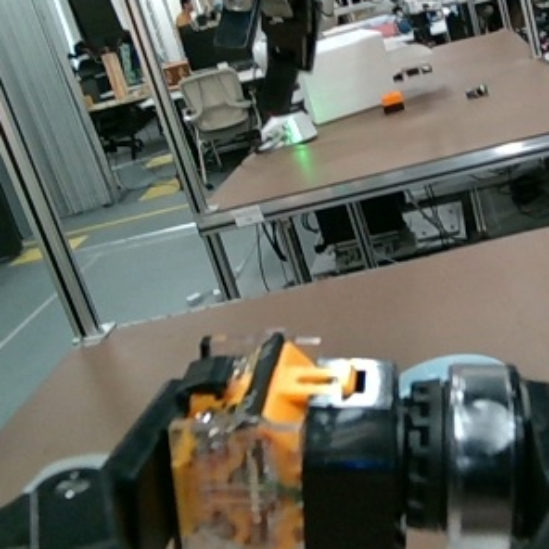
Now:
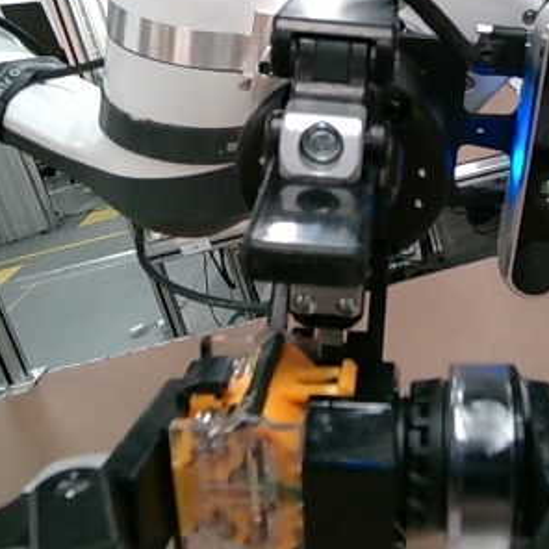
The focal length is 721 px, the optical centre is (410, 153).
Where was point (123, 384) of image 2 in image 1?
[183, 339]
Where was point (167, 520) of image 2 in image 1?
on the gripper
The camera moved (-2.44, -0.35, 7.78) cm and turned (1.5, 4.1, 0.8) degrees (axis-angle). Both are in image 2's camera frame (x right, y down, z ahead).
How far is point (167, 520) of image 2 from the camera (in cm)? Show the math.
Same point in image 1: it moves with the camera, so can't triangulate
Estimated depth ≈ 13.2 cm
